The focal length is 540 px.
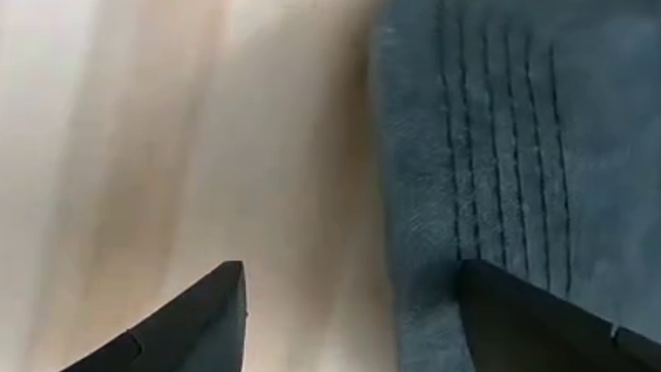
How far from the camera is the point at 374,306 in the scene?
14.0cm

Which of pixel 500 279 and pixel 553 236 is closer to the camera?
pixel 500 279

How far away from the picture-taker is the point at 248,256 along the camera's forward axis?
12.4 centimetres

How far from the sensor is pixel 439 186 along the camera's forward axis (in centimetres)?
11.9

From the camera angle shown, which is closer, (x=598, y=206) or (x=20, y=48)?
(x=20, y=48)

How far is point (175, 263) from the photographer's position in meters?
0.116

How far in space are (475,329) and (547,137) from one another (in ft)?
0.167

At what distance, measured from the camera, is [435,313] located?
4.70 inches

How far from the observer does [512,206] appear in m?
0.123

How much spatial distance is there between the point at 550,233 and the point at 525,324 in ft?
0.162

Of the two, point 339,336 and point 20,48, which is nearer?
point 20,48

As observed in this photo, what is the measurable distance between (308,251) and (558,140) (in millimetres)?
64

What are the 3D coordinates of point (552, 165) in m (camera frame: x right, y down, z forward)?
(0.051, -0.005, 0.125)

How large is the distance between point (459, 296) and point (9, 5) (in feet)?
0.340

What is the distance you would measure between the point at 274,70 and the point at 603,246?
8.9cm

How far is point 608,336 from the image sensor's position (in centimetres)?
7.4

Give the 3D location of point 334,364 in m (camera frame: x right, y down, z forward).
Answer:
(0.001, 0.045, 0.136)

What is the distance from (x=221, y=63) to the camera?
118mm

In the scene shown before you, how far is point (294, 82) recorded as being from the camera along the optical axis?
126mm

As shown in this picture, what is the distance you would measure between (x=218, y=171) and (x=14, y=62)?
4.5 cm

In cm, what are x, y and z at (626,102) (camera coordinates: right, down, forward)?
(7.2, -2.0, 13.3)
